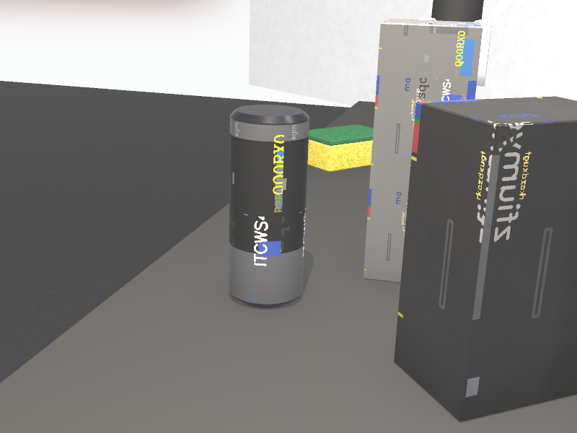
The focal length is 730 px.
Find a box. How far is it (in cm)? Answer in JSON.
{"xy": [491, 254], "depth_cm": 35.4}
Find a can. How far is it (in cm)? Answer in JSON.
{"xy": [267, 203], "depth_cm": 47.8}
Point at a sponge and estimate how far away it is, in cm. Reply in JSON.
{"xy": [340, 147], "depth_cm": 87.0}
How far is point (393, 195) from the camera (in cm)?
53.7
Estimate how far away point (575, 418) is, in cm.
38.8
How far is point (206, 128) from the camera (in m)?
4.279
